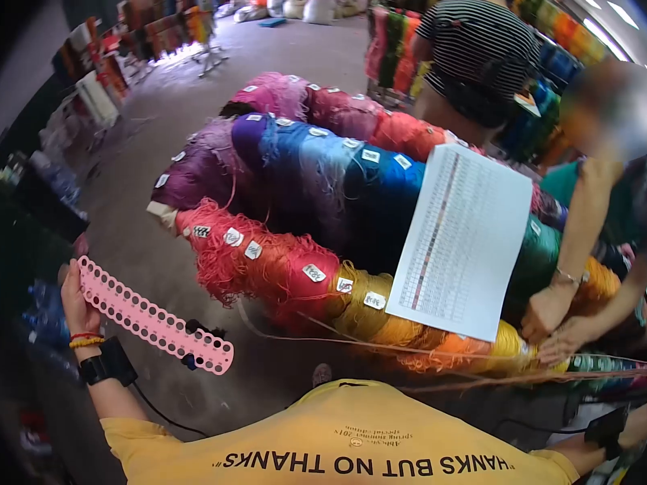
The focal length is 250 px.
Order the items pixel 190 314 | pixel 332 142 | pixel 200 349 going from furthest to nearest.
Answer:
pixel 190 314 → pixel 332 142 → pixel 200 349

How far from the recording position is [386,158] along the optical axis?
1.262 ft

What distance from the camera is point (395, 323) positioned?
1.137 ft

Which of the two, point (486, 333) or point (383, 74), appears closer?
point (486, 333)

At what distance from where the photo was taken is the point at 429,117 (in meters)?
0.830

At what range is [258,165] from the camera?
17.54 inches

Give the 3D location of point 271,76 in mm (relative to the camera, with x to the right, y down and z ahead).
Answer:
(-131, -408, 503)

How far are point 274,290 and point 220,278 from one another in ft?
0.296

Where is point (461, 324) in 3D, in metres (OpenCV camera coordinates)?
(0.218, 0.129, 0.337)

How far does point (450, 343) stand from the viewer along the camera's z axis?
33.8 centimetres

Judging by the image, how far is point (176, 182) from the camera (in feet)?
1.184

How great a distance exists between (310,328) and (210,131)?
74.6cm

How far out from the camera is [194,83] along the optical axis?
204.8cm

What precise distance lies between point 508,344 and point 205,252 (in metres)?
0.544

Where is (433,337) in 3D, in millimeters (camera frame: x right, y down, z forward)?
(171, 149, 344)

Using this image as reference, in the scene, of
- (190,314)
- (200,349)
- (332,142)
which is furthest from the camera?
(190,314)

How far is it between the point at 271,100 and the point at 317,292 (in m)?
0.442

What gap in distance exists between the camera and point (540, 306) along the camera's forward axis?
308mm

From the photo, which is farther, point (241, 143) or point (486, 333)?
point (241, 143)

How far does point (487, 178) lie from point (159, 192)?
55.6 cm

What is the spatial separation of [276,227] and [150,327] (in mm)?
394

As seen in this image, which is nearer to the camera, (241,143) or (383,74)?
(241,143)

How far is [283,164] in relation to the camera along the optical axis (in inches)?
16.50
